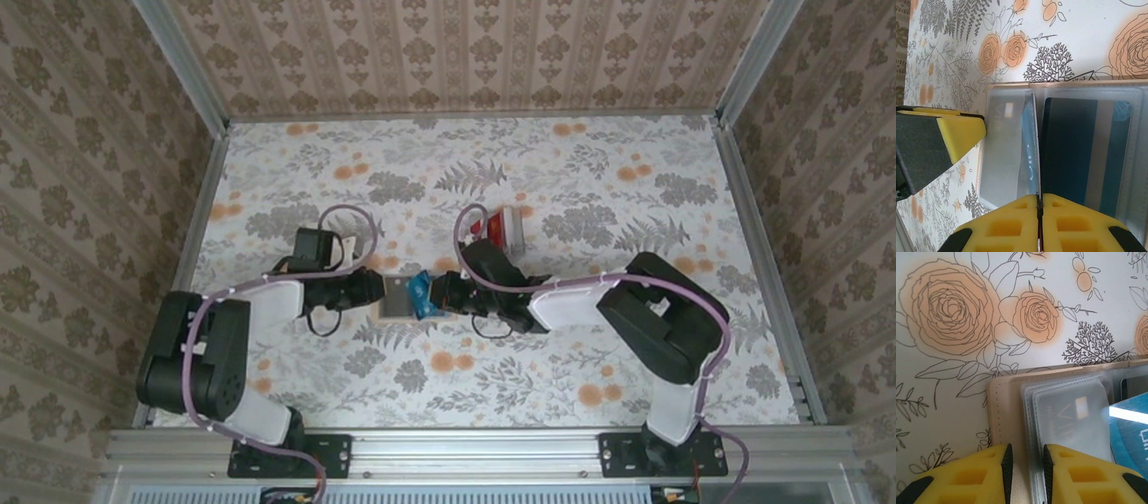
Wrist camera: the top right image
### What's the range from the camera to point (1026,51)? Report lengths in meters. Number only.
0.16

### Could you estimate how far the dark card at (1077,152) is from the camera? Report lengths in meters. Number only.
0.11

### Pick the farther one: point (1075,75) or point (973,169).
point (973,169)

### Depth estimate for point (1044,160), please. Report lengths in meters. Number only.
0.13

### What is the depth value of point (933,136)? Report lengths in meters. Number only.
0.15

### Point (1055,168) — depth? Report lengths in meters. Number only.
0.12

### Estimate how far from the lens point (1041,53) is. Report lengths in meters. Number only.
0.15

